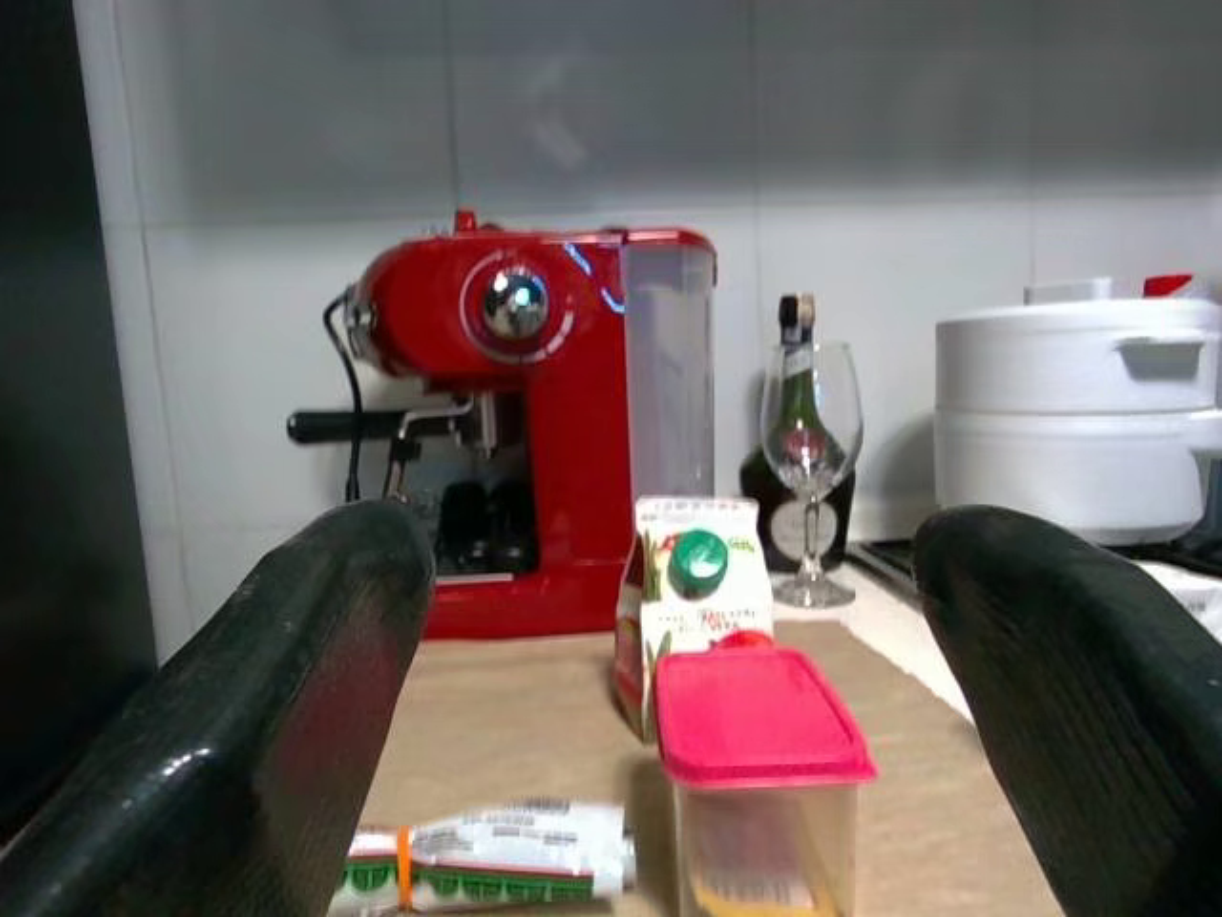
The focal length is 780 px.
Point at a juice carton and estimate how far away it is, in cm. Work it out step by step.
Location: (694, 604)
Opposite edges: (616, 617), (773, 626)
Apparent span = √((773 − 616)² + (626 − 617)²) = 157 px
Real span ≈ 8.3 cm
Depth = focal length × real span ÷ apparent span = 780 × 8.3 ÷ 157 = 41.2 cm
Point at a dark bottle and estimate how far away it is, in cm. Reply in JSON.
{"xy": [791, 411], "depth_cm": 63.3}
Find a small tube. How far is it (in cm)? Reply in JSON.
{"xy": [489, 856], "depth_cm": 24.6}
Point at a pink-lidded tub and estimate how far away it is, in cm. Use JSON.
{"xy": [760, 793], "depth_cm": 22.6}
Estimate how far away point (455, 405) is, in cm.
55.5
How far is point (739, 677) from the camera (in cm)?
28.2
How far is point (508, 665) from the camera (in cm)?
46.7
